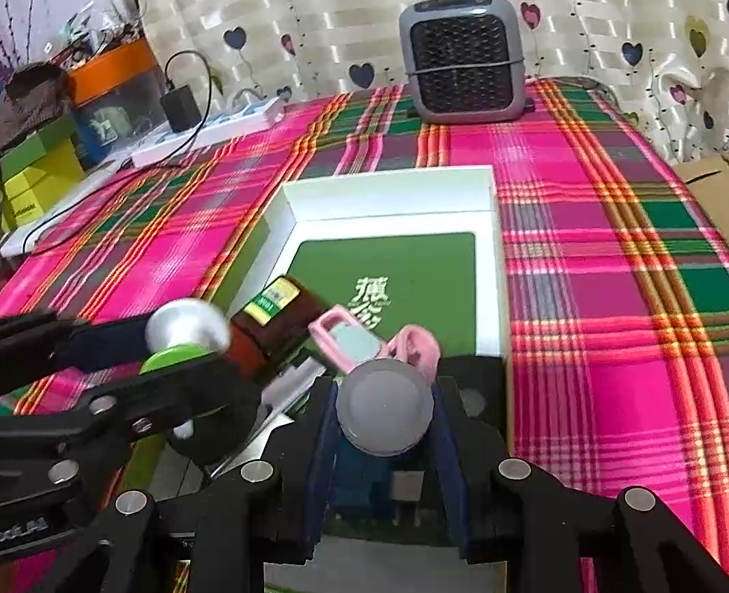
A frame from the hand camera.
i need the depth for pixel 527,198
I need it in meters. 0.277m
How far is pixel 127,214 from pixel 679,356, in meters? 0.531m
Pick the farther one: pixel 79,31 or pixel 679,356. pixel 79,31
